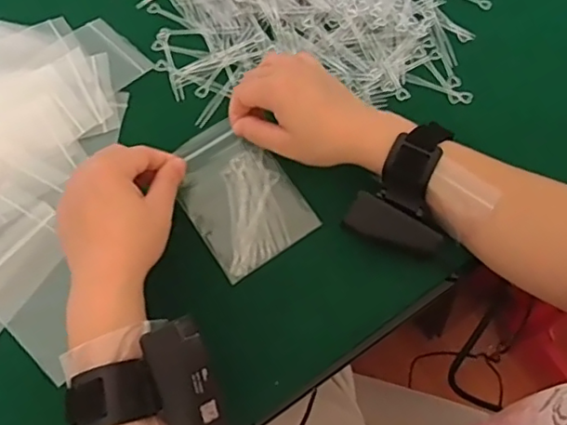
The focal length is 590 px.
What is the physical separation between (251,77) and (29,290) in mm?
232

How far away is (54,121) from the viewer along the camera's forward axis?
1.719 feet

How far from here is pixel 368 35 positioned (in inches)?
20.69

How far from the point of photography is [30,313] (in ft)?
1.528

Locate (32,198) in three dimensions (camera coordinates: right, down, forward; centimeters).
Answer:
(-19.9, -1.4, 49.9)

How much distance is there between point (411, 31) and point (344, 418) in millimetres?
372

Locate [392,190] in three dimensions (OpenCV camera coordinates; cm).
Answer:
(8.2, -1.8, 42.8)

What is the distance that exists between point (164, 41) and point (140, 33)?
1.06 inches

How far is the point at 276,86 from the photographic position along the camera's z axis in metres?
0.435

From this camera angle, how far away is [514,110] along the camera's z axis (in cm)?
49.7

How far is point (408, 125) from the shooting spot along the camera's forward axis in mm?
427

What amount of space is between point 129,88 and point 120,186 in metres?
0.158

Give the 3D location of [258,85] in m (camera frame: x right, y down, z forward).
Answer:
(-0.017, -0.098, 0.446)

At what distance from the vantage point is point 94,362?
0.378 m

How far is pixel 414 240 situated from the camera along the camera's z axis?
0.417 m

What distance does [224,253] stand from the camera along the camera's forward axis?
1.519ft
